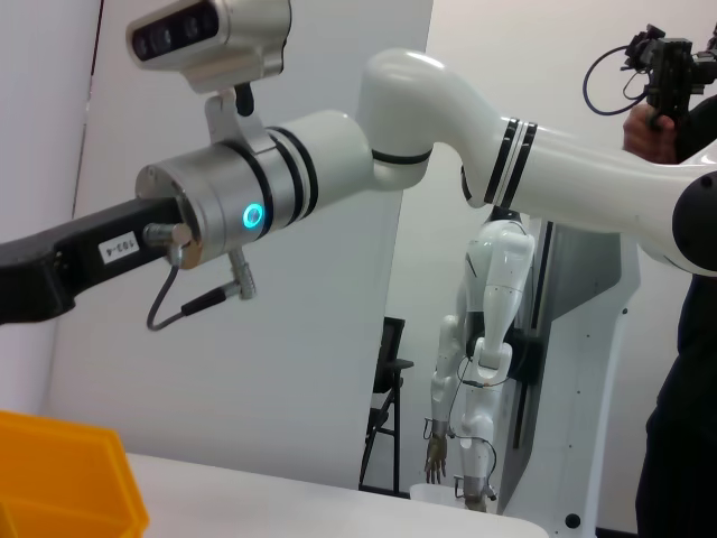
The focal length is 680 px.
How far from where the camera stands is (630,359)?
283.7cm

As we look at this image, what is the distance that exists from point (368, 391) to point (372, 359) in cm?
4.0

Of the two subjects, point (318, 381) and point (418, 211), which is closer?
point (318, 381)

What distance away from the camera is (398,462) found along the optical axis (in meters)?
2.647

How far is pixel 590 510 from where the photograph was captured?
2.001m

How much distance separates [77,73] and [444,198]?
2.092m

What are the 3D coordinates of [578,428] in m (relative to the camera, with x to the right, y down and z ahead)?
(0.656, 0.453, 1.984)

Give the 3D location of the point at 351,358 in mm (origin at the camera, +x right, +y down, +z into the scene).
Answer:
(0, 105, 830)

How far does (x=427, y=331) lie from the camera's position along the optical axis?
2.794 m

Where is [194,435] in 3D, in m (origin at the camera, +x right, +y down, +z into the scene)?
(-0.193, 0.201, 0.843)

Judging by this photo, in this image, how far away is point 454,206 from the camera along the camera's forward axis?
9.100ft

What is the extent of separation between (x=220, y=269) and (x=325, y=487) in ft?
0.940

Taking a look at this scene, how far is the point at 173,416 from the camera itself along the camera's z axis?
2.768 feet

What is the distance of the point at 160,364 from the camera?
0.843 metres

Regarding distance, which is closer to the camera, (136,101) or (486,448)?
(136,101)

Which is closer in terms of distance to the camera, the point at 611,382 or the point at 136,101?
the point at 136,101

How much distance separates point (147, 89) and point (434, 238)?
2038mm

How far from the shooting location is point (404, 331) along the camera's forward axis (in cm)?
280.2

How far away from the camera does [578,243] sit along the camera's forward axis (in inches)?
78.20

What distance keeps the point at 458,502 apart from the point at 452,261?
1035 mm

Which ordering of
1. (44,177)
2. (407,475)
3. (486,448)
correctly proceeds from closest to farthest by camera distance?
(44,177) < (486,448) < (407,475)

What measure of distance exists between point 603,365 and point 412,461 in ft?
3.469

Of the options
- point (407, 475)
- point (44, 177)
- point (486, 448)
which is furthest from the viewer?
point (407, 475)
